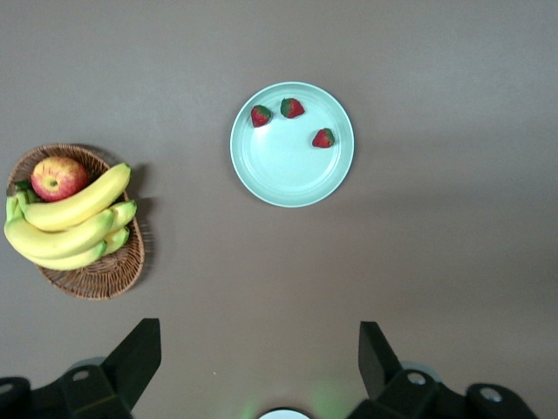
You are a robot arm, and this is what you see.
The estimated depth of the spot at pixel (147,276) from the camera is 628 millimetres.
The camera is separated from the spot at pixel (149,231) by 605 millimetres.
In this photo, of the spot at pixel (506,55) and the spot at pixel (56,315), the one closer to the camera is the spot at pixel (506,55).
Looking through the camera, the spot at pixel (181,260) is about 619 millimetres away.
The distance between the camera and the spot at pixel (500,123) comes out to 557 millimetres.
Measured from the camera, the spot at pixel (53,61) is 534 millimetres away.
The real-world distance between the spot at pixel (181,260) and the spot at pixel (149,231) is approximately 77 millimetres.
The spot at pixel (506,55) and the spot at pixel (147,276) are 714 millimetres apart.
